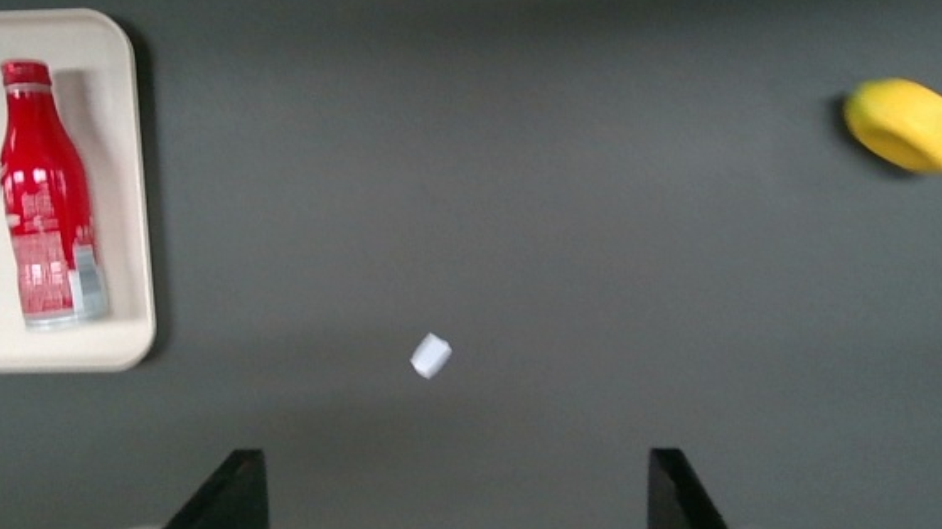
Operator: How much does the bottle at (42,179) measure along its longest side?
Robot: 19.3 centimeters
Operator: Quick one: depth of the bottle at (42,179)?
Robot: 46.0 centimeters
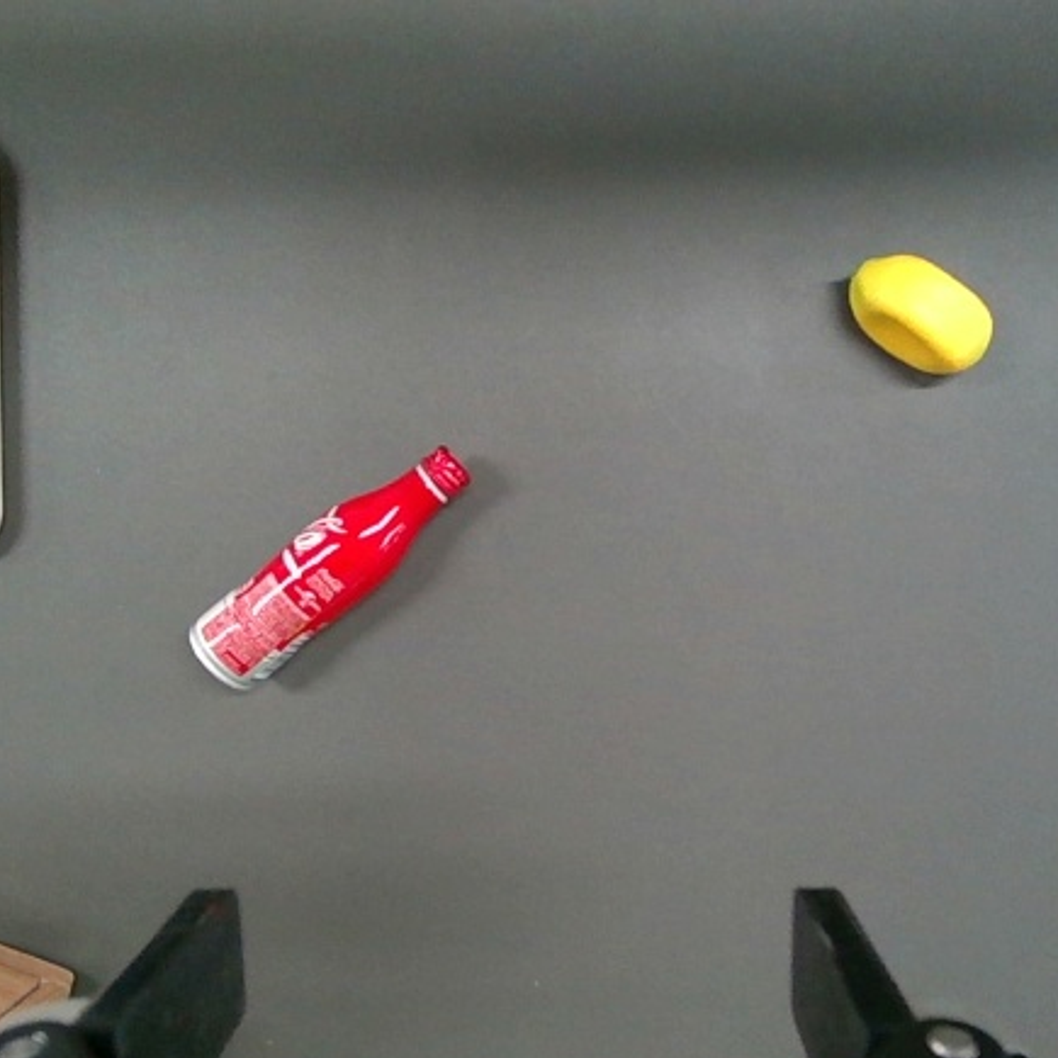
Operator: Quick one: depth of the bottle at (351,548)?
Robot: 53.0 centimeters
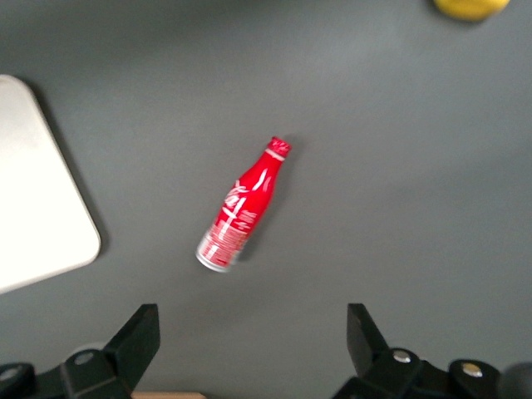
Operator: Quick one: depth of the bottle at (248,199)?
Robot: 37.4 centimeters
